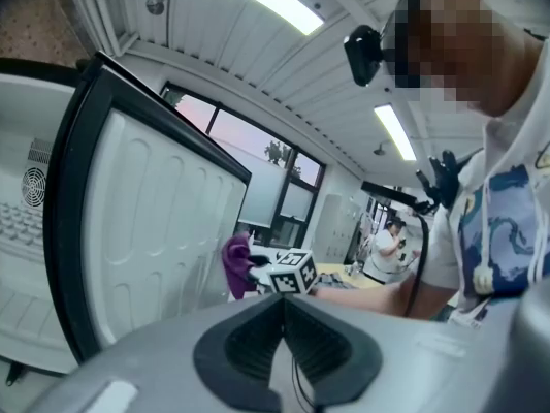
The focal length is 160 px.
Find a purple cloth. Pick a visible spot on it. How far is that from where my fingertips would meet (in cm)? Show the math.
Where the fingertips would meet: pixel (287, 291), depth ≈ 11.0 cm
Purple cloth: pixel (236, 251), depth ≈ 34.5 cm
Ahead = object depth - fingertip depth = 34.5 - 11.0 = 23.5 cm
Right of the fingertips ≈ -9.9 cm
Down from the fingertips ≈ 1.8 cm
Distance = sqrt(ahead^2 + right^2 + down^2) = sqrt(23.5^2 + (-9.9)^2 + 1.8^2) = 25.6 cm
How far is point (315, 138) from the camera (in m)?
2.53
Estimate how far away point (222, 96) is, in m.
1.80
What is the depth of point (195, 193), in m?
0.23
